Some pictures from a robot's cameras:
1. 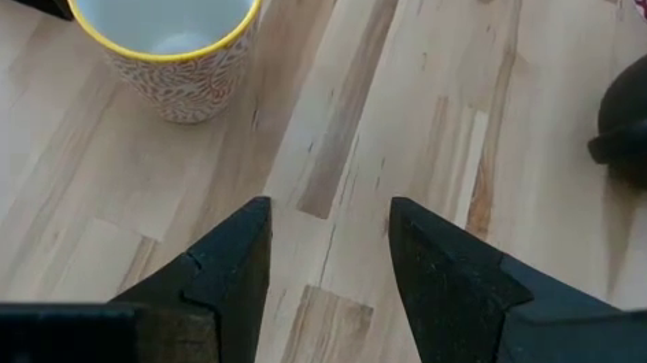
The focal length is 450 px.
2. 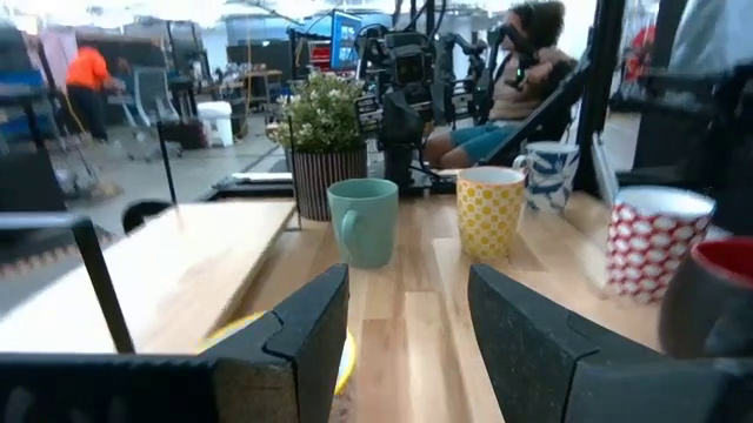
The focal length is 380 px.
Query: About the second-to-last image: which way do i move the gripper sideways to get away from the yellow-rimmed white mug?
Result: right
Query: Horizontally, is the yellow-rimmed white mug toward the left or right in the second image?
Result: right
